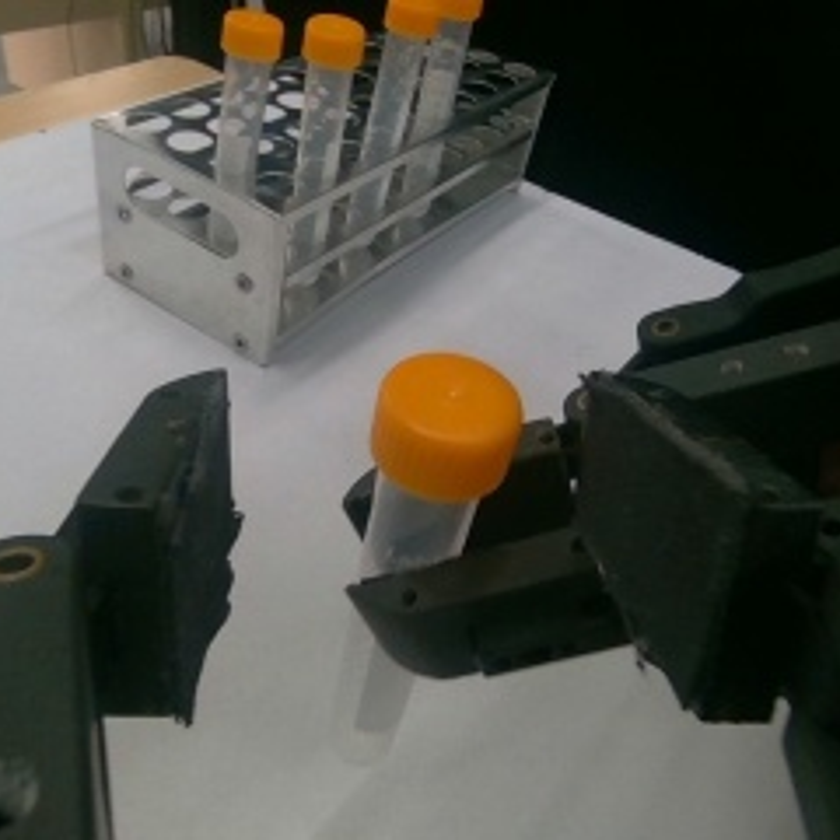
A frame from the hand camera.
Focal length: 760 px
Q1. Give me the width of the orange cap at <449, 414>, please. Roughly is fine.
A1. 2 cm

Q2. The orange cap at <449, 414> is how far from the camera?
(A) 7 cm
(B) 11 cm
(C) 18 cm
(D) 4 cm
A2. B

